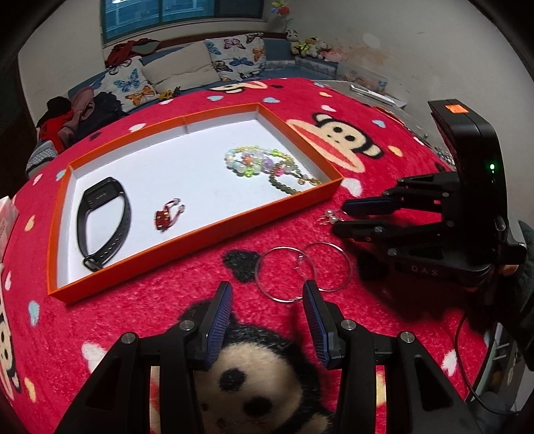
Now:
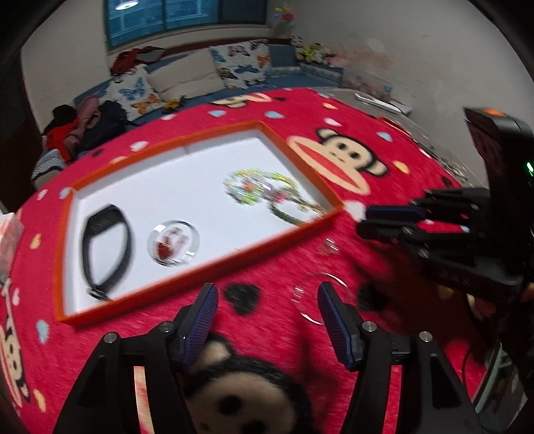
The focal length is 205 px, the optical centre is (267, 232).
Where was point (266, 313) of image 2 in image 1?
[268, 280]
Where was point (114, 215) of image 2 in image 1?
[112, 187]
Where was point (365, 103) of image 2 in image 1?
[359, 94]
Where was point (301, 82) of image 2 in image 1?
[296, 76]
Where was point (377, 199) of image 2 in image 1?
[373, 178]
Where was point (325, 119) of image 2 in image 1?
[321, 105]
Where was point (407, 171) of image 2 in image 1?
[401, 155]
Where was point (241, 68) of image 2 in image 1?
[236, 61]
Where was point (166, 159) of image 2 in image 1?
[165, 137]
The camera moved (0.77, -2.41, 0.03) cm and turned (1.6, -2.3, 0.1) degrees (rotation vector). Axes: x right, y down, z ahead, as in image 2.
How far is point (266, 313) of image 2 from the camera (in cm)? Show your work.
In image 1: (268, 280)
Lens distortion: too large to triangulate
Estimated depth ~ 15.8 cm
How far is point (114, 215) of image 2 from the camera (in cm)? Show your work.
In image 1: (112, 187)
Lens distortion: too large to triangulate
Estimated depth ~ 17.9 cm
